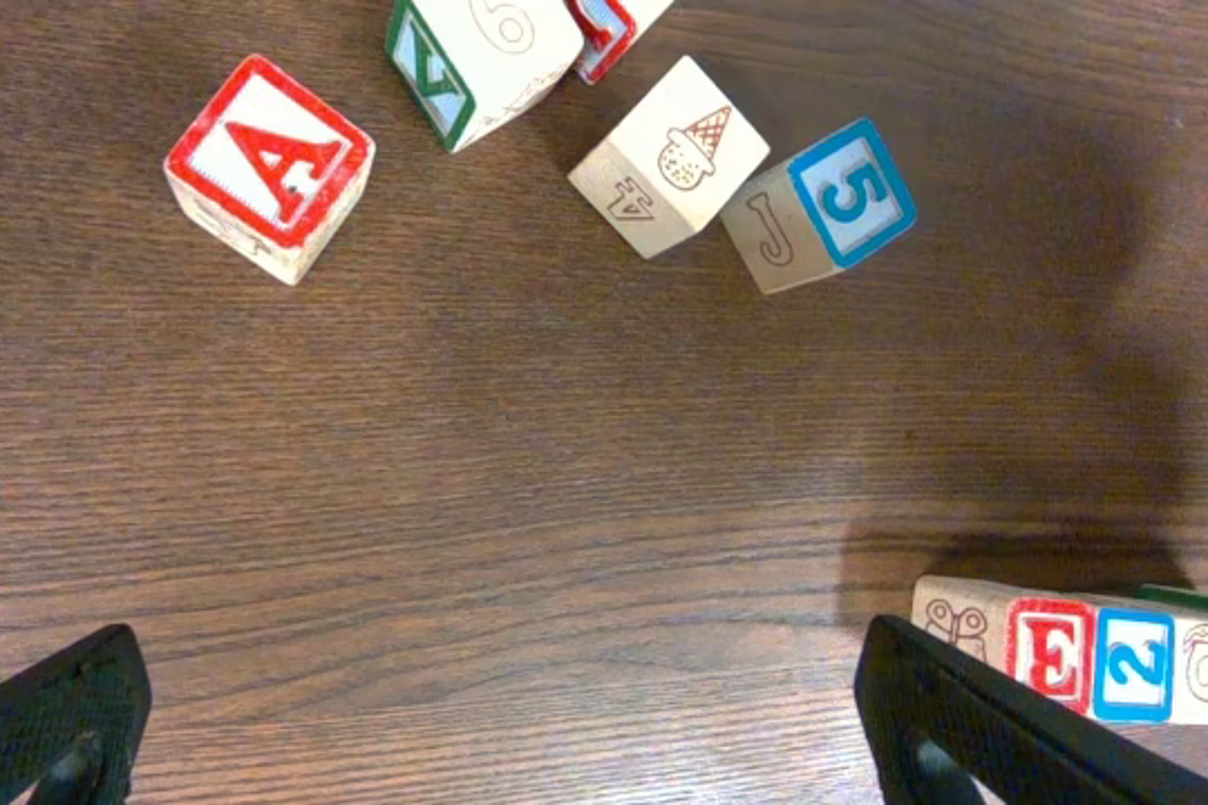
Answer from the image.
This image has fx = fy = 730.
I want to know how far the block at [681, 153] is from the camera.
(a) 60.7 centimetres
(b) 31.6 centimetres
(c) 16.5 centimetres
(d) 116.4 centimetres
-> c
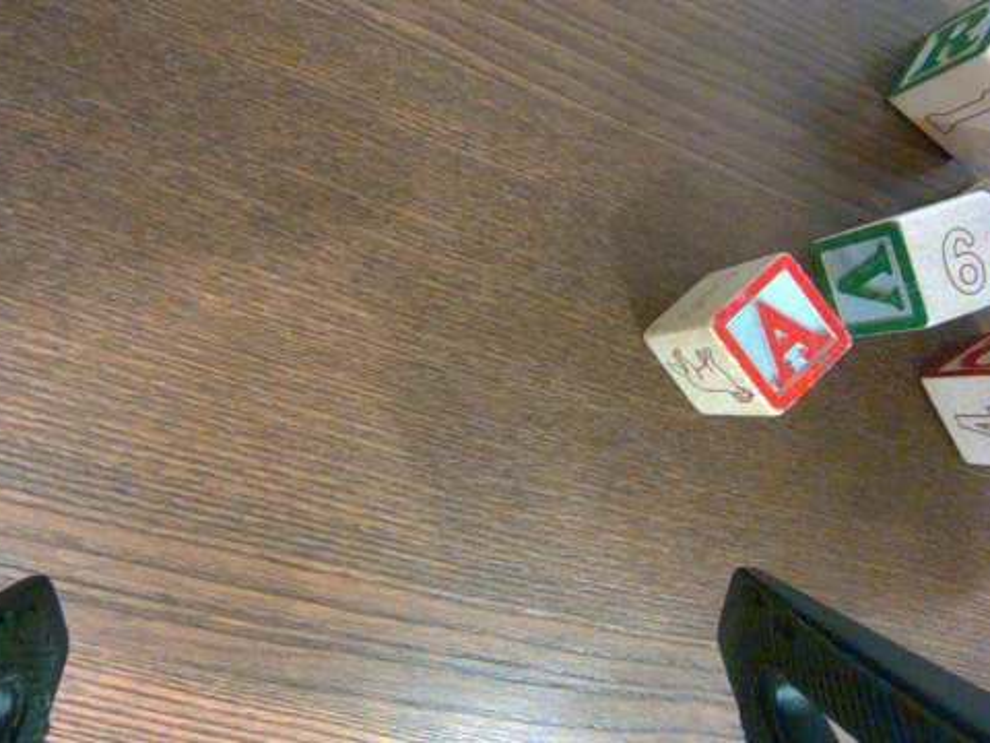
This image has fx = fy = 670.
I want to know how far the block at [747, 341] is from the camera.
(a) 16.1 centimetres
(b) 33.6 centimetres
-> a
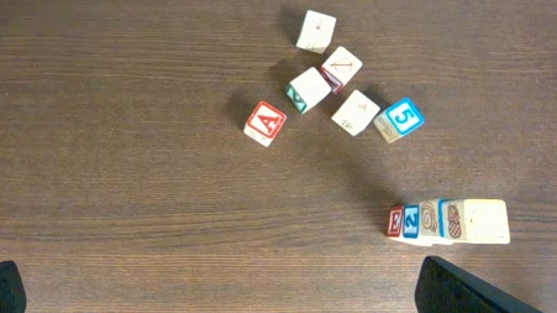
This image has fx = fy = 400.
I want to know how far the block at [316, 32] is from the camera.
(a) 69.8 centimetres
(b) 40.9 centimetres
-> b
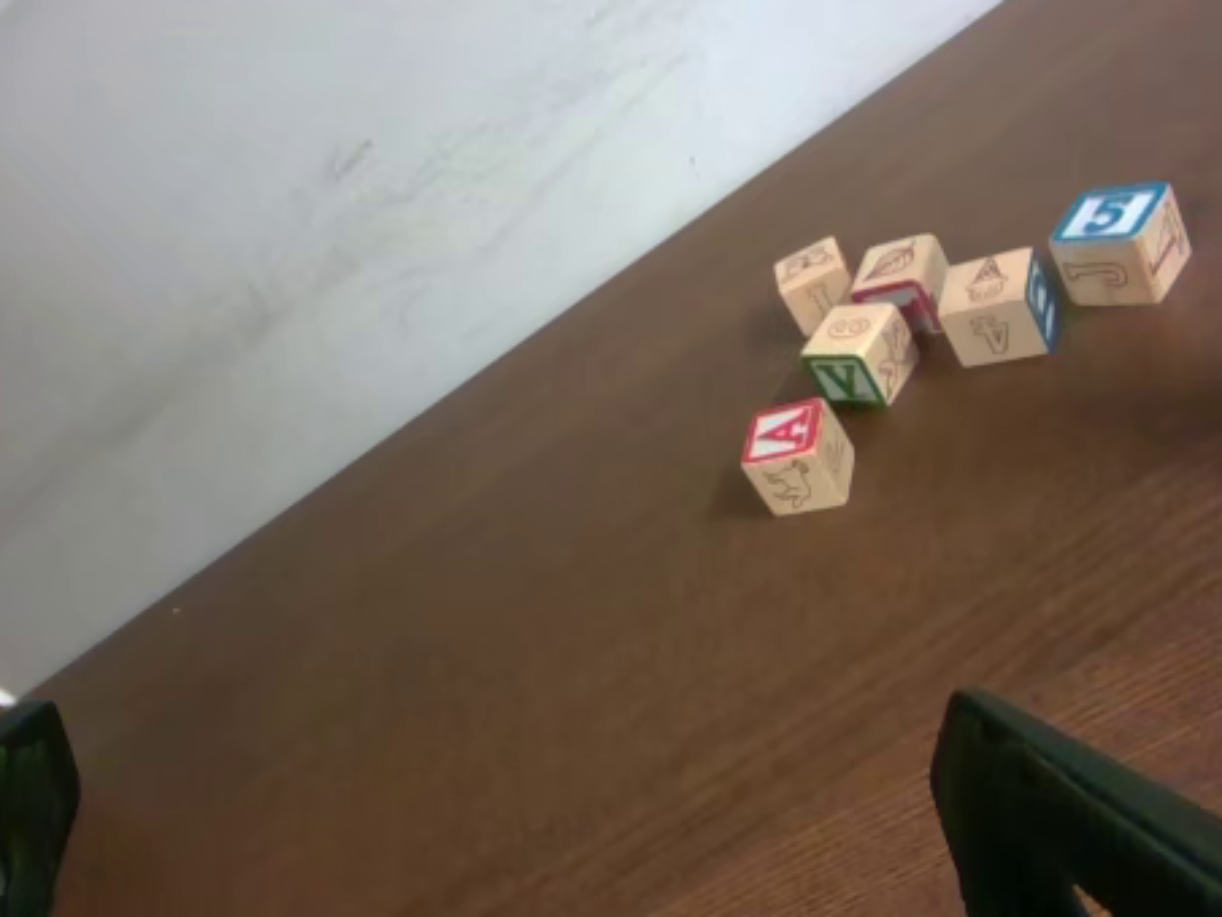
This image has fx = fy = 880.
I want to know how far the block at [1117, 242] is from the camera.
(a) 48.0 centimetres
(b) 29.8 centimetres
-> b
